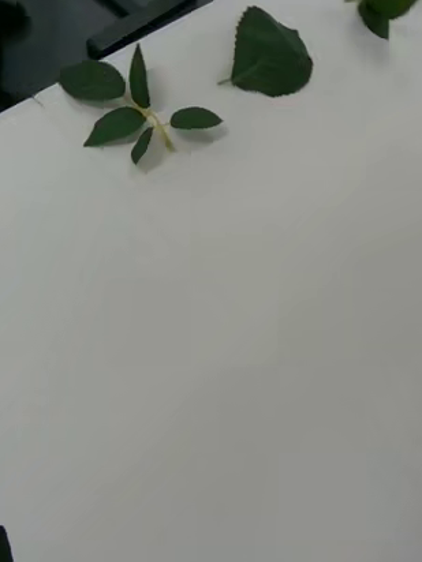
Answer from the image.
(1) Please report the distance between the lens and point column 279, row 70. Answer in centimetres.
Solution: 51.6
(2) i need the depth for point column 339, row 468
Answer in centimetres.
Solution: 37.3
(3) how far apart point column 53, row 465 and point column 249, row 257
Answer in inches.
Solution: 8.3
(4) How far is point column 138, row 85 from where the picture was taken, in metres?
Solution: 0.488
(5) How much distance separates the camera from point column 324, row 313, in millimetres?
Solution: 422
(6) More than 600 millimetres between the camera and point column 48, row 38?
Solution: Yes.
